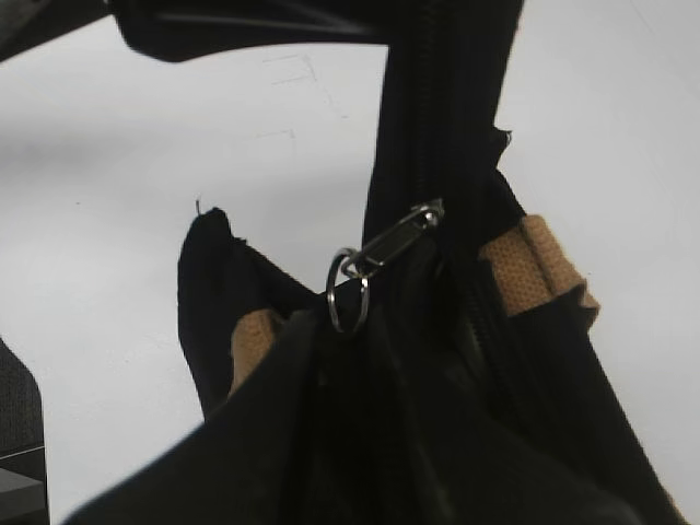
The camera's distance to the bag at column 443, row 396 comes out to 8.3 centimetres.
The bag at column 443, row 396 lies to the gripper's right.
